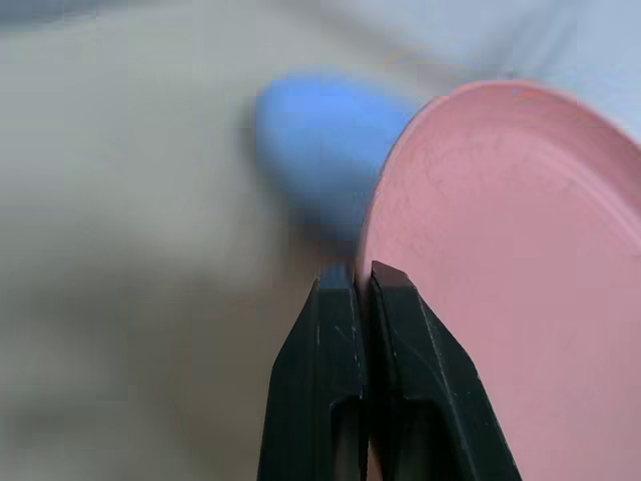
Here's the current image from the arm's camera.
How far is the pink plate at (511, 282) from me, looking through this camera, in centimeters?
14.8 cm
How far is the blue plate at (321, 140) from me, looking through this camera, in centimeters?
23.7 cm
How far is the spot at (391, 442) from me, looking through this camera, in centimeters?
6.5 cm
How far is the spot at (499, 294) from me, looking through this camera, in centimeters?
14.3 cm
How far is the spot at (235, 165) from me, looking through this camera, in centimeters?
19.8 cm
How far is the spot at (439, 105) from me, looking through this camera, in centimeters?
13.5 cm
